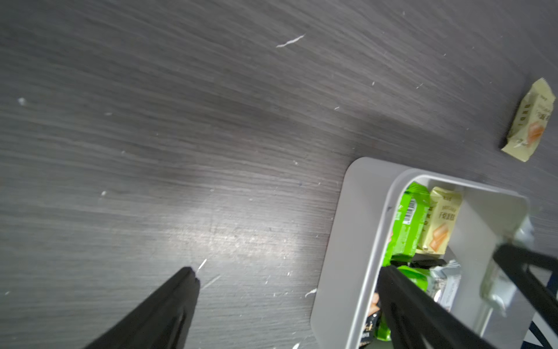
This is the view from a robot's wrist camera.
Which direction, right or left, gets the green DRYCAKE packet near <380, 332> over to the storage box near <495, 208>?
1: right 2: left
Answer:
1
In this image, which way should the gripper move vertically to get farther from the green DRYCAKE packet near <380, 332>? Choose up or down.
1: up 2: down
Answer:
1
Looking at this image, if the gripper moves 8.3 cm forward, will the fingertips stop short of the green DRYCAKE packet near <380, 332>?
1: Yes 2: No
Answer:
2
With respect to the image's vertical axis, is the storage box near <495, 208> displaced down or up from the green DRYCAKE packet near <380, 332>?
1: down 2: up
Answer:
2
